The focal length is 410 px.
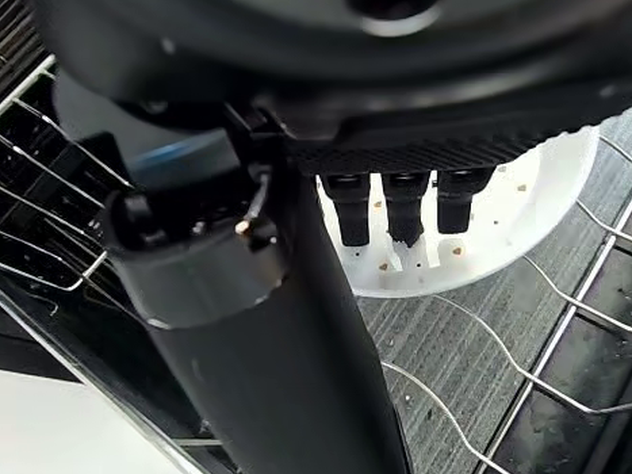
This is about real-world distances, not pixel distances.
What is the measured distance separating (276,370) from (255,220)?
0.027 meters

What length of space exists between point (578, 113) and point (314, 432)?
72 mm

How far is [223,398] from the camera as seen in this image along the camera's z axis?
7.3 cm

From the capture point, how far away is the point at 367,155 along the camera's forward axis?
0.228 ft

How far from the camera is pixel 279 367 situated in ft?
0.235

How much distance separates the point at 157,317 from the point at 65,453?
30.7cm

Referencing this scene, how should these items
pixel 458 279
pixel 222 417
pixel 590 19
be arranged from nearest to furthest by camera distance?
1. pixel 590 19
2. pixel 222 417
3. pixel 458 279

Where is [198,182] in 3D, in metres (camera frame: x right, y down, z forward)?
(-0.018, -0.008, 0.066)

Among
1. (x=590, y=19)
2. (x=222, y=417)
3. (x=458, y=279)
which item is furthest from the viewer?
(x=458, y=279)

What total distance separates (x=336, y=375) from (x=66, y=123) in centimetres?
6.0

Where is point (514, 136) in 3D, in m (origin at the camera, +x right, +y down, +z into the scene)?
(0.032, -0.016, 0.065)

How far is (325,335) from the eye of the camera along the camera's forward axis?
0.074m

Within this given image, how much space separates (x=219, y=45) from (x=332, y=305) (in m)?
0.045

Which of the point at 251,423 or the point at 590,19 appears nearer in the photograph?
the point at 590,19

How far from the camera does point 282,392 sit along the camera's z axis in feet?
0.240

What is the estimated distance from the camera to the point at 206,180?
0.215 feet

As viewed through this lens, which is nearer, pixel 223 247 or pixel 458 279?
pixel 223 247

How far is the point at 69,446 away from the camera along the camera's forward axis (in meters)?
0.294

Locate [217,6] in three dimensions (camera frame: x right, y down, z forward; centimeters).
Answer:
(-1.1, -2.5, 5.0)

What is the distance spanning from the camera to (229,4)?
5.0 centimetres

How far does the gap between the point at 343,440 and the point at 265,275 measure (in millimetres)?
42

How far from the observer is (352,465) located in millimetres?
83

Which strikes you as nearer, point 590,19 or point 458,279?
point 590,19
